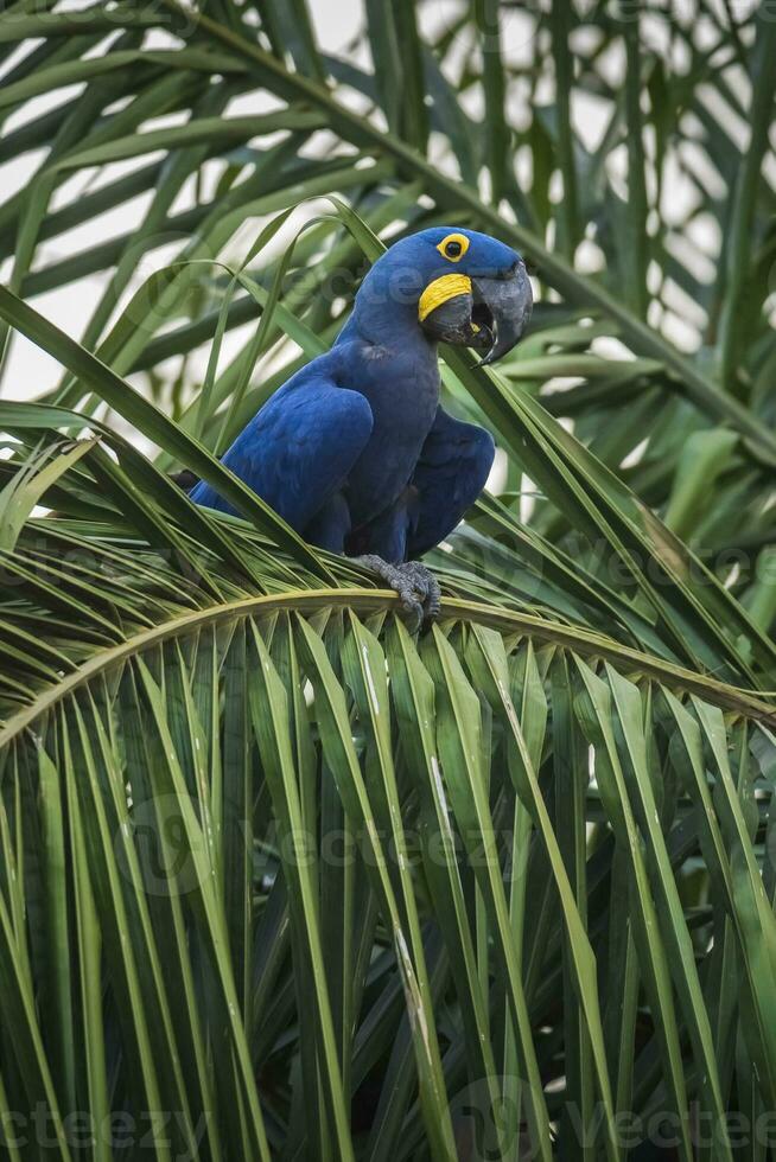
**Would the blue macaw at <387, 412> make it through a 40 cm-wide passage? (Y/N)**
Y

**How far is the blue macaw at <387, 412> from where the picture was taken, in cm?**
216.5 cm

